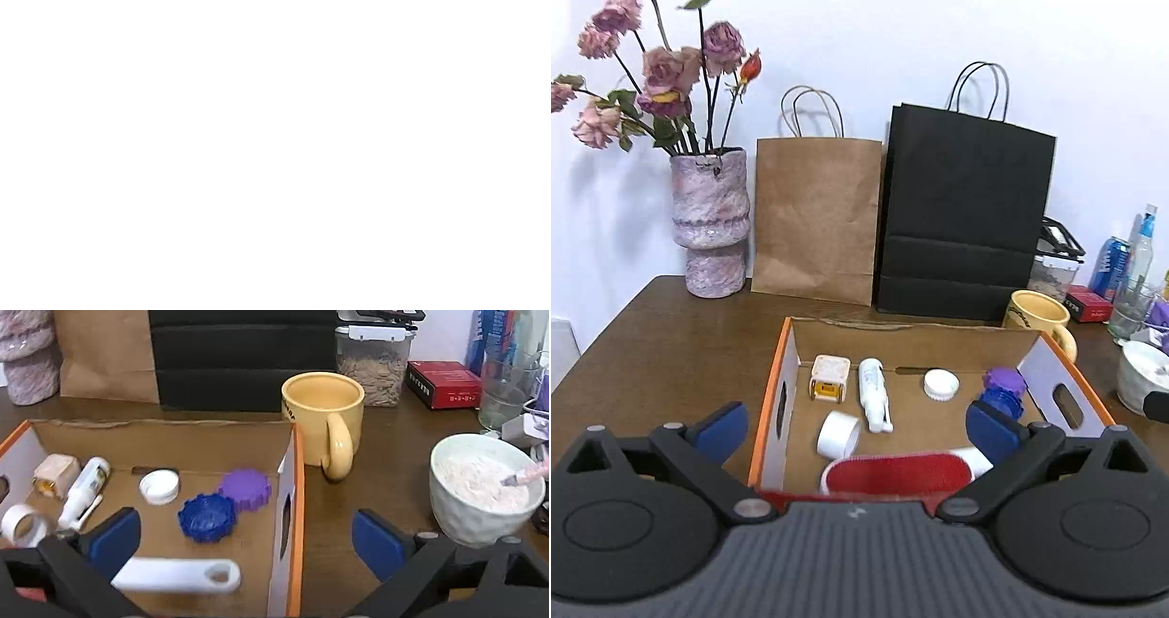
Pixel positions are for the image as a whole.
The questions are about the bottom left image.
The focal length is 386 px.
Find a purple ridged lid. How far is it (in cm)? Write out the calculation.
Position in the image: (244, 488)
Endpoints: (229, 472), (265, 505)
Span in the image = sqrt((265 - 229)**2 + (505 - 472)**2) = 49 px
Physical span ~ 5.1 cm
Distance from the camera = focal length * physical span / span in the image = 386 * 5.1 / 49 = 40.2 cm
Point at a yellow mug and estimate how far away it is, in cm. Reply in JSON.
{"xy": [321, 412], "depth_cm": 39.5}
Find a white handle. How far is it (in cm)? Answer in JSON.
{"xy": [176, 574], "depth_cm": 29.1}
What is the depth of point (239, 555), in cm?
33.2
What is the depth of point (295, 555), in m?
0.244
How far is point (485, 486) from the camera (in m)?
0.316
